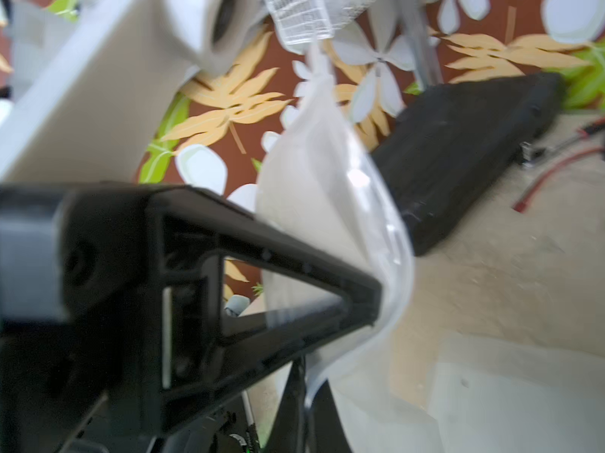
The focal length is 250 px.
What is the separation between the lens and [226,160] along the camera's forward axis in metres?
0.50

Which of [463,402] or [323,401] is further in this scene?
[463,402]

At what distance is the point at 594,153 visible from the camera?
36.1 centimetres

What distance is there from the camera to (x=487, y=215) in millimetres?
393

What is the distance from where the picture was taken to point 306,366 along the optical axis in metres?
0.09

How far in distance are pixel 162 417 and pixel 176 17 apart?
0.10 metres

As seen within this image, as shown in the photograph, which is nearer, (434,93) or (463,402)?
(463,402)

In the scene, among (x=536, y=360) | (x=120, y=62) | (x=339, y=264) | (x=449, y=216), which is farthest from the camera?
(x=449, y=216)

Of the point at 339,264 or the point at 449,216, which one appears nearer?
the point at 339,264

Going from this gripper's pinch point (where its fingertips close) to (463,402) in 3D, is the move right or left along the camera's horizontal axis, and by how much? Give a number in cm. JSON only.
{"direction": "right", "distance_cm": 17.0}

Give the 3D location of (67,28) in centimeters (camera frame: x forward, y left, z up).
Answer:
(7.0, 6.5, 5.1)

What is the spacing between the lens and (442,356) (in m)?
0.31

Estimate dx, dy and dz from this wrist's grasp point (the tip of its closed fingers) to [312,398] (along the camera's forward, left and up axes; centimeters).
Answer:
(-2.4, -0.2, 0.5)

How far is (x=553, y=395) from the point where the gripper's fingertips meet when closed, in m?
0.29

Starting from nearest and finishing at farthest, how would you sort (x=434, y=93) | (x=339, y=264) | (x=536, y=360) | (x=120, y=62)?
(x=120, y=62)
(x=339, y=264)
(x=536, y=360)
(x=434, y=93)

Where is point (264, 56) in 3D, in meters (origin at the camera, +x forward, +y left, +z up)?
(0.475, 0.070, 0.296)

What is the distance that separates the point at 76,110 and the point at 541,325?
1.319 ft

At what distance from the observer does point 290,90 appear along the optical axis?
0.52m

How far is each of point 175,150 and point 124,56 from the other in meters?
0.44

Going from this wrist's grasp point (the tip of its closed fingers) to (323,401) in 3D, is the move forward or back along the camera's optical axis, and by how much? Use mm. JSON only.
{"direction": "back", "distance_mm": 25}

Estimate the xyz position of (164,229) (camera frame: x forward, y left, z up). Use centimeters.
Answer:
(6.2, 3.3, -0.1)

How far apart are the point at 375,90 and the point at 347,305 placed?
0.62m

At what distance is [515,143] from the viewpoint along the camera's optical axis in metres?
0.39

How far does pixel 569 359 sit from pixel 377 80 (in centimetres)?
56.6

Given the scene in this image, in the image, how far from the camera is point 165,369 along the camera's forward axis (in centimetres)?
6.6

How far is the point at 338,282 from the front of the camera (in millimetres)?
89

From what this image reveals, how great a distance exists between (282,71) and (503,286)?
492mm
